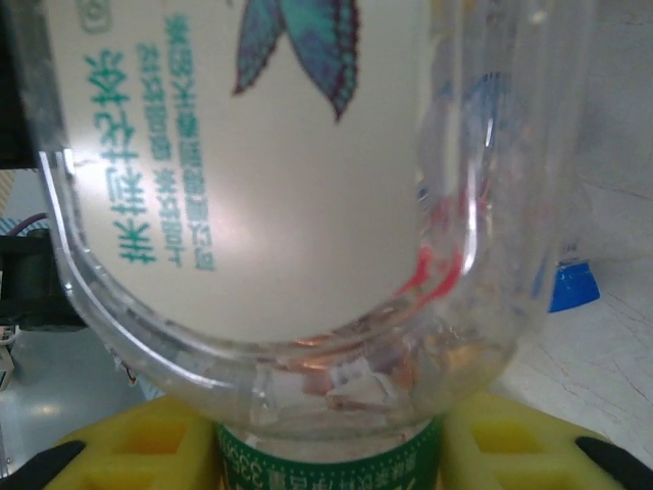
**Does the spot at (44, 275) appear closer to the camera than the spot at (66, 411) in this picture? Write 1 for yes and 0 for no.**
1

**At what distance from the camera does the spot at (640, 215) appear?**
Estimated at 0.190 m.

**Tell me how far into the scene the spot at (566, 188) sits, measured from the camera.**
0.207 m from the camera.

**So how far away from us is the spot at (640, 288) in this picture?**
0.187 m, roughly.

**Estimate the camera's range to the spot at (592, 355).**
Maybe 0.196 m.

**Camera-to-spot at (207, 473) range?**
Roughly 0.061 m.

**Based on this photo, what's the distance between the spot at (44, 275) and the spot at (640, 288)?**
The distance is about 0.417 m.

**Give an estimate of the distance between the spot at (640, 215) and the spot at (66, 411).**
Around 0.632 m.

